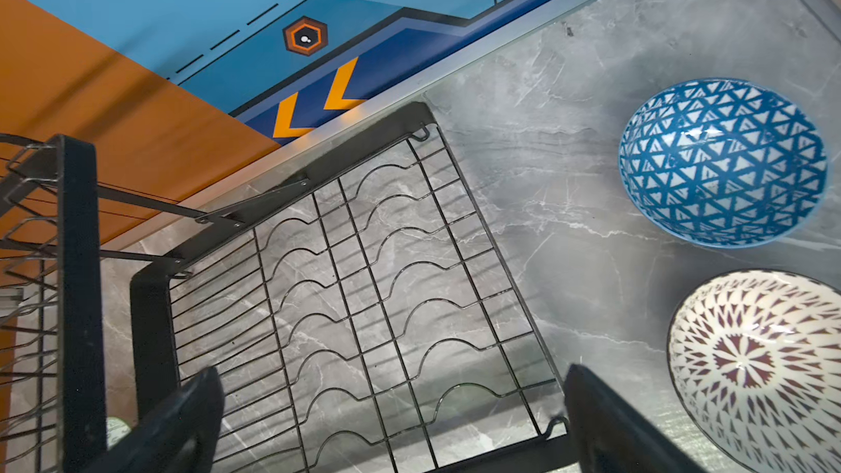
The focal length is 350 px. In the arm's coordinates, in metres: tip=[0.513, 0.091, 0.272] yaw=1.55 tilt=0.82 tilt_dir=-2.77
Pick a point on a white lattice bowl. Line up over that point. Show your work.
White lattice bowl: pixel (782, 359)
Going straight down, the gripper lands at: (493, 317)
Gap right in the image ≈ 0.195 m
Gap up in the image ≈ -0.022 m
Image right, in the arm's axes = (cos(yaw), sin(yaw)) = (cos(1.55), sin(1.55)) = (0.021, 1.000)
Image up, in the arm's axes = (-sin(yaw), cos(yaw)) = (-1.000, 0.021)
Move = gap right × image right + gap up × image up = 0.195 × (0.021, 1.000) + (-0.022) × (-1.000, 0.021) = (0.026, 0.195) m
New position = tip + move = (0.513, 0.091) + (0.026, 0.195) = (0.539, 0.286) m
Distance to move = √(0.026² + 0.195²) = 0.197 m
Lined up already (within 0.02 m)? 0.197 ≥ 0.02, so no
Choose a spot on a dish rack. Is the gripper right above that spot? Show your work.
Dish rack: pixel (348, 304)
Going straight down, the gripper lands at: (493, 317)
Gap right in the image ≈ -0.150 m
Gap up in the image ≈ 0.010 m
Image right, in the arm's axes = (cos(yaw), sin(yaw)) = (cos(1.55), sin(1.55)) = (0.021, 1.000)
Image up, in the arm's axes = (-sin(yaw), cos(yaw)) = (-1.000, 0.021)
Move = gap right × image right + gap up × image up = -0.150 × (0.021, 1.000) + 0.010 × (-1.000, 0.021) = (-0.013, -0.150) m
New position = tip + move = (0.513, 0.091) + (-0.013, -0.150) = (0.500, -0.059) m
Distance to move = √((-0.013)² + (-0.150)²) = 0.151 m
Lined up (within 0.02 m)? 0.151 ≥ 0.02, so no
